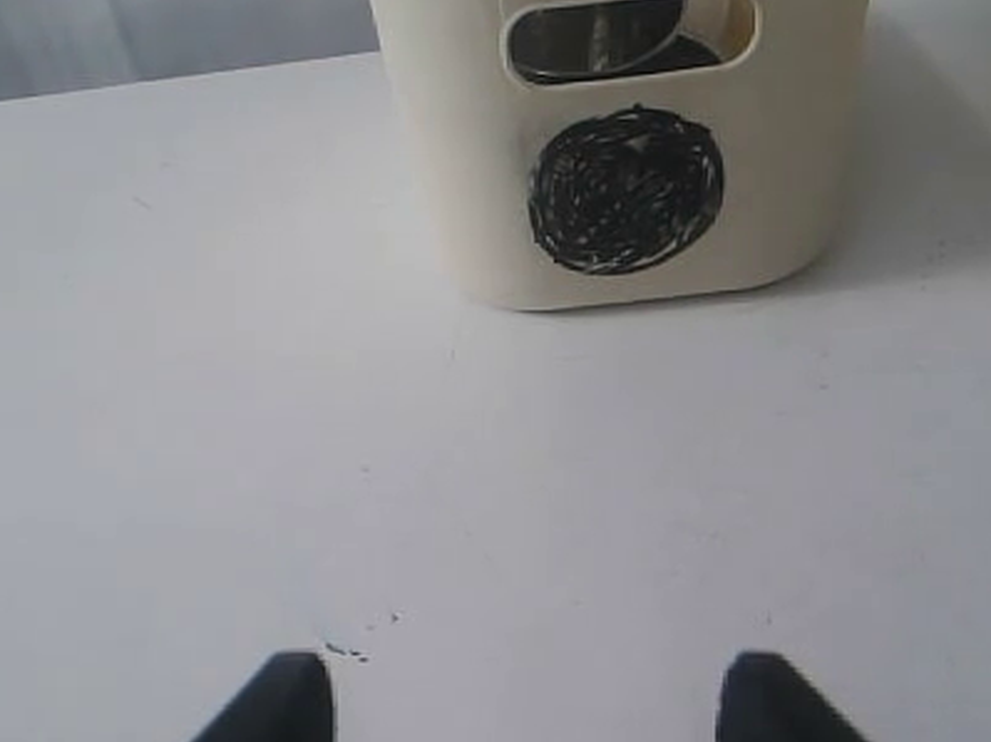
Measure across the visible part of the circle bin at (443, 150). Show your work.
Physical span ≈ 14.5 cm
Opposite edges: (398, 93), (858, 93)
Span in the image = 858 - 398 = 460 px
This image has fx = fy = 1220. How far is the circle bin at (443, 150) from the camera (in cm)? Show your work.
Depth = focal length * physical span / span in the image = 1220 * 14.5 / 460 = 38.5 cm
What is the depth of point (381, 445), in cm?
39.0
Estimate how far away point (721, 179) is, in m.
0.389
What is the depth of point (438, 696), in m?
0.303
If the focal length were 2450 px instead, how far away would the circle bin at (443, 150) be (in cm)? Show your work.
Depth = focal length * physical span / span in the image = 2450 * 14.5 / 460 = 77.2 cm
